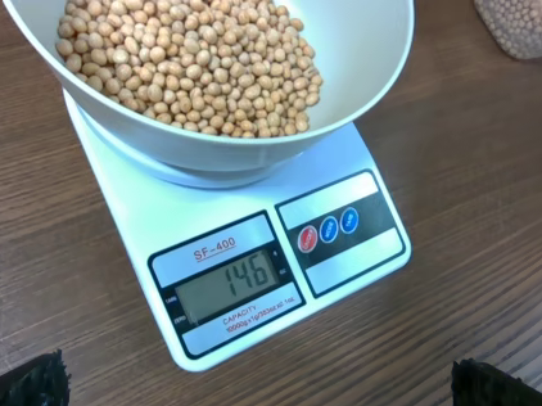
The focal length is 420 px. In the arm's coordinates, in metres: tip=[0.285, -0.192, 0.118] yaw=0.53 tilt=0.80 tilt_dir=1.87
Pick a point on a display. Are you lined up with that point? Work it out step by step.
Display: at (225, 287)
Spot straight below the gripper: (210, 374)
Gap right in the image: about 0.003 m
Gap up in the image: about 0.042 m
Image right, in the arm's axes = (cos(yaw), sin(yaw)) = (cos(0.53), sin(0.53)) = (0.863, 0.506)
Image up, in the arm's axes = (-sin(yaw), cos(yaw)) = (-0.506, 0.863)
Move = gap right * image right + gap up * image up = 0.003 * (0.863, 0.506) + 0.042 * (-0.506, 0.863) = (-0.019, 0.038) m
Goal = tip + move = (0.285, -0.192) + (-0.019, 0.038) = (0.266, -0.154) m
Length of the move = sqrt((-0.019)^2 + 0.038^2) = 0.042 m
Lined up (within 0.02 m)? 0.042 >= 0.02, so no
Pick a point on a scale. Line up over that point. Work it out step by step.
Scale: at (260, 243)
Spot straight below the gripper: (210, 374)
Gap right in the image: about 0.021 m
Gap up in the image: about 0.067 m
Image right, in the arm's axes = (cos(yaw), sin(yaw)) = (cos(0.53), sin(0.53)) = (0.863, 0.506)
Image up, in the arm's axes = (-sin(yaw), cos(yaw)) = (-0.506, 0.863)
Move = gap right * image right + gap up * image up = 0.021 * (0.863, 0.506) + 0.067 * (-0.506, 0.863) = (-0.016, 0.068) m
Goal = tip + move = (0.285, -0.192) + (-0.016, 0.068) = (0.269, -0.124) m
Length of the move = sqrt((-0.016)^2 + 0.068^2) = 0.070 m
Lined up before the move (within 0.02 m)? 0.070 >= 0.02, so no
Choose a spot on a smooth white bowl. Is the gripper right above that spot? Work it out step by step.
Smooth white bowl: at (356, 32)
Spot straight below the gripper: (210, 374)
Gap right in the image: about 0.058 m
Gap up in the image: about 0.168 m
Image right, in the arm's axes = (cos(yaw), sin(yaw)) = (cos(0.53), sin(0.53)) = (0.863, 0.506)
Image up, in the arm's axes = (-sin(yaw), cos(yaw)) = (-0.506, 0.863)
Move = gap right * image right + gap up * image up = 0.058 * (0.863, 0.506) + 0.168 * (-0.506, 0.863) = (-0.035, 0.174) m
Goal = tip + move = (0.285, -0.192) + (-0.035, 0.174) = (0.250, -0.018) m
Length of the move = sqrt((-0.035)^2 + 0.174^2) = 0.177 m
Lined up (within 0.02 m)? 0.177 >= 0.02, so no
